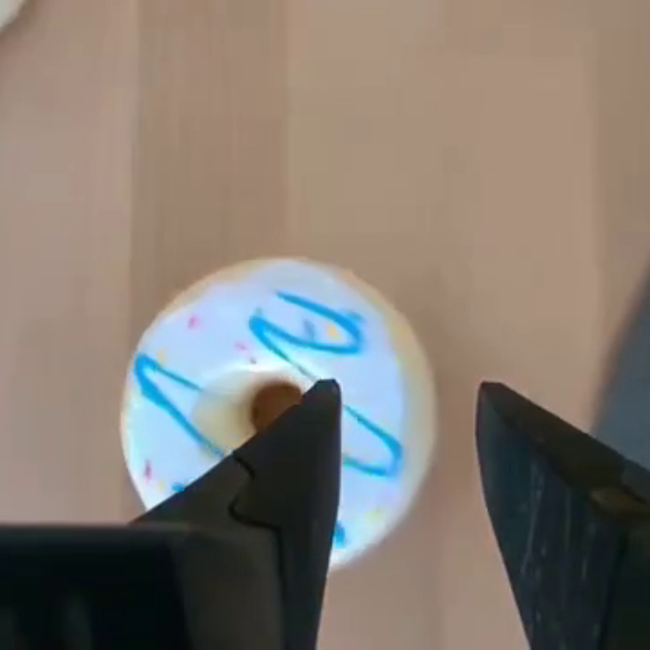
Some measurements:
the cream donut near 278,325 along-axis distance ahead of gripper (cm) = 3
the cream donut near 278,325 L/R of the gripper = left
